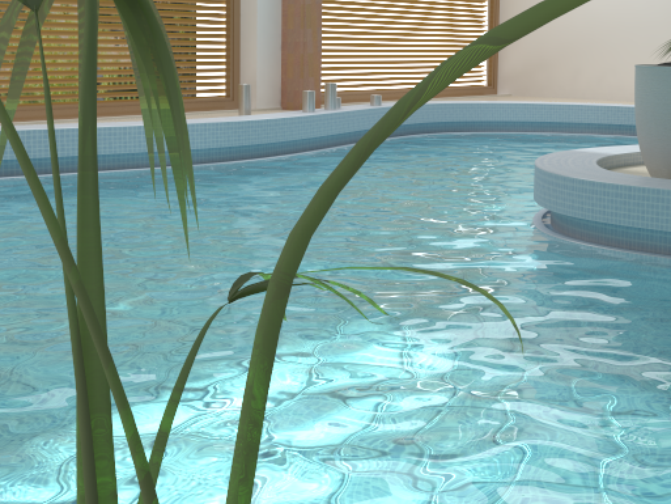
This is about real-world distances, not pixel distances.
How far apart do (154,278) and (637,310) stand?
1.99 meters

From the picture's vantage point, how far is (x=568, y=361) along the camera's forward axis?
3693mm

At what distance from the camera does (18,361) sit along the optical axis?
12.2 ft

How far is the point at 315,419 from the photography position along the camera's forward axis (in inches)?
124

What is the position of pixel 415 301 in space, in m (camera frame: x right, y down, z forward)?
(0.31, 0.19, 4.53)

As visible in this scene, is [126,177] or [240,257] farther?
[126,177]

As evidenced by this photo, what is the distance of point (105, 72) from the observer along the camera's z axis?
10813 millimetres

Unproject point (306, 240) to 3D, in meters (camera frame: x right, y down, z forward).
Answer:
(-0.01, 0.00, 0.31)

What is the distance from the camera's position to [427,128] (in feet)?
40.9

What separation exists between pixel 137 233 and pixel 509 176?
3.56 metres

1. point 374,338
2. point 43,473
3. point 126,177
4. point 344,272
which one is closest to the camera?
point 43,473

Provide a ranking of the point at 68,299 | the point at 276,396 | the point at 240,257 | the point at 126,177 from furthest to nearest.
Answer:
1. the point at 126,177
2. the point at 240,257
3. the point at 276,396
4. the point at 68,299

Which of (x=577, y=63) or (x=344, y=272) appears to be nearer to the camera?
(x=344, y=272)

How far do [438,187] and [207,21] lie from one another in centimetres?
468

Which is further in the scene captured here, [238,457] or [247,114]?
[247,114]

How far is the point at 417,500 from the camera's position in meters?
2.61

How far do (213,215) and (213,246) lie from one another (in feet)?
3.27

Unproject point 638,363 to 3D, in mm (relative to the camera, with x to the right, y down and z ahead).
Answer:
(969, 356, 3676)

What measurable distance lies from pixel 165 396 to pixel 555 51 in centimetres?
1297

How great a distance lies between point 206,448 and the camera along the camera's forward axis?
2.95 metres

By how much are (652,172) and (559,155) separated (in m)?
0.91

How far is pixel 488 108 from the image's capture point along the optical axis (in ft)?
41.5

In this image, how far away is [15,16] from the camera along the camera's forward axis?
61cm
